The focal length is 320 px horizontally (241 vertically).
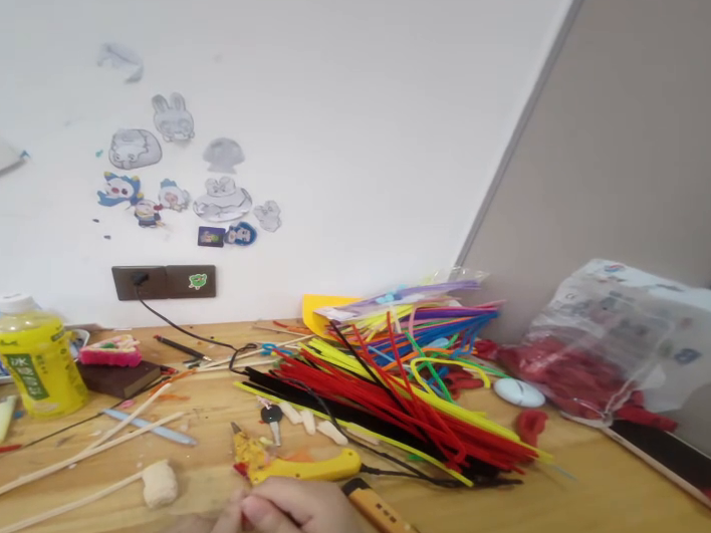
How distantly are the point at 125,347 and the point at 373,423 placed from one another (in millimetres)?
358

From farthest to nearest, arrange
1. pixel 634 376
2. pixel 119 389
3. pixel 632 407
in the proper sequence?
1. pixel 632 407
2. pixel 634 376
3. pixel 119 389

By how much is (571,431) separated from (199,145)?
2.395 feet

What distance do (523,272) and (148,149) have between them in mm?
684

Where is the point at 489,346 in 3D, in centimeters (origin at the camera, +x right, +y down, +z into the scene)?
(23.5, 19.9, 65.0)

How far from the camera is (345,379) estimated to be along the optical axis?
0.432 metres

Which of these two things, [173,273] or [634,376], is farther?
[173,273]

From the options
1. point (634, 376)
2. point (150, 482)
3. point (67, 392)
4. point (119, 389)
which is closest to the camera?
point (150, 482)

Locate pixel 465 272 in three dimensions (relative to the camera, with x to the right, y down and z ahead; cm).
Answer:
(21.0, 2.0, 73.3)

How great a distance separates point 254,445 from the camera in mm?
293

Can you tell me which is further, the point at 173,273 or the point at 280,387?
the point at 173,273

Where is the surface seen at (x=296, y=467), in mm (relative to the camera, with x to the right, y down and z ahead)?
(-56, 263, 284)

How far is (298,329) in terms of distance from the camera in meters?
0.600

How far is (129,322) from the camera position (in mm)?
503

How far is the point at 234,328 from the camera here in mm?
570

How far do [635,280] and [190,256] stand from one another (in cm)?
62.6

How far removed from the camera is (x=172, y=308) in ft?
1.725

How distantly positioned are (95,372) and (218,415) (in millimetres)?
188

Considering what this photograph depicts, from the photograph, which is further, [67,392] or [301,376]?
[301,376]

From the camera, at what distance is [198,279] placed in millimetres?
522

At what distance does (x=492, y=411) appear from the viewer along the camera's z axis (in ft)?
1.562

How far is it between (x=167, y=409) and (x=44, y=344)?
18.1cm

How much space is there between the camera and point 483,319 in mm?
659
